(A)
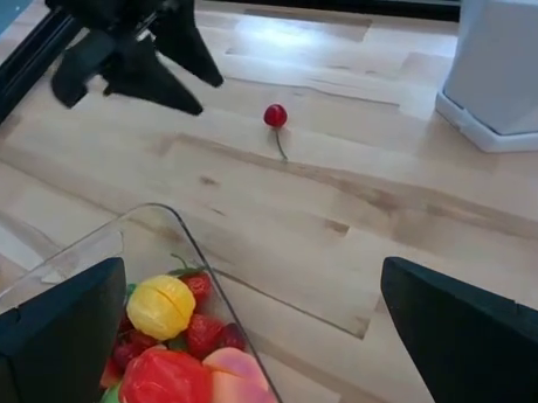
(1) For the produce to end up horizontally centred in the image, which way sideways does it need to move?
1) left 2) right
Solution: 2) right
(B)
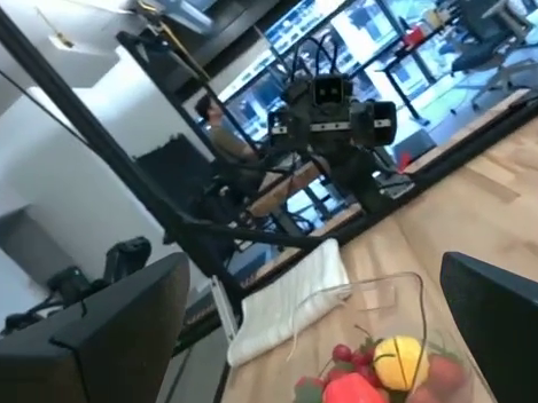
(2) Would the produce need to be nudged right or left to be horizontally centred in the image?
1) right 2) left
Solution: 2) left
